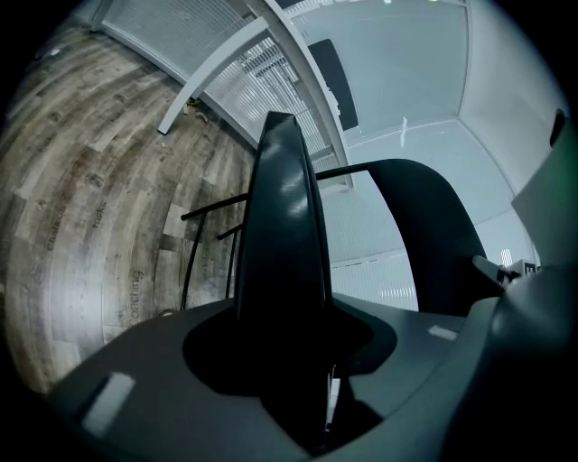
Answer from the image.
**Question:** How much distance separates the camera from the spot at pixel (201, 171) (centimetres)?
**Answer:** It's roughly 67.9 cm from the lens.

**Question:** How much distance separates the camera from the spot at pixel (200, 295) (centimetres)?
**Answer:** It's roughly 51.7 cm from the lens.

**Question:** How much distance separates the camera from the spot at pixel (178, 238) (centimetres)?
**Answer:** It's roughly 50.4 cm from the lens.

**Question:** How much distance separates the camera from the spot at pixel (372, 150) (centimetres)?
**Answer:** It's roughly 113.0 cm from the lens.

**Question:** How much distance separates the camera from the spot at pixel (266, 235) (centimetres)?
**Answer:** It's roughly 10.2 cm from the lens.

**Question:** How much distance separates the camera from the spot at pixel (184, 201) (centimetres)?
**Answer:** It's roughly 56.3 cm from the lens.

